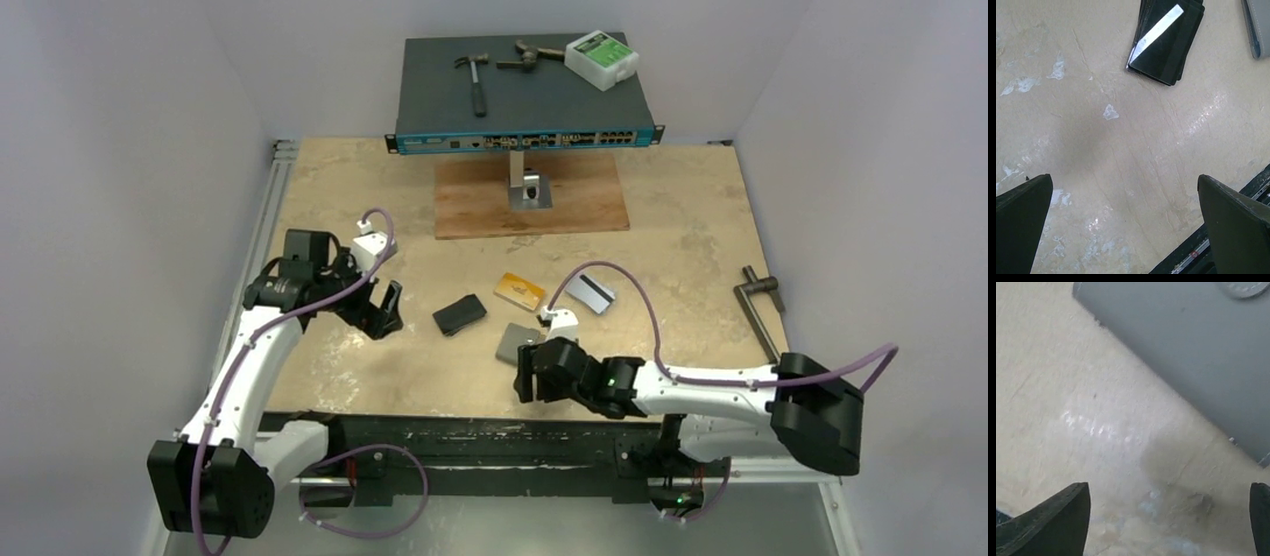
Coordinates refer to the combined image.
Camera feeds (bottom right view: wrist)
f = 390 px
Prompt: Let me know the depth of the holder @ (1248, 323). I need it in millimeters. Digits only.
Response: 133

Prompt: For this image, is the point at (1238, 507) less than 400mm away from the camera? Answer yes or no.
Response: yes

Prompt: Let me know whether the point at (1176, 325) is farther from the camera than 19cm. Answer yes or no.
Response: no

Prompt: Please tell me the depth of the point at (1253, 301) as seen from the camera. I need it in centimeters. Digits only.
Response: 13.2

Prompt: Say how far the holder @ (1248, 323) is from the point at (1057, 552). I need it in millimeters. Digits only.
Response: 96

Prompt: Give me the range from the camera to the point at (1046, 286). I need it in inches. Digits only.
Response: 7.2

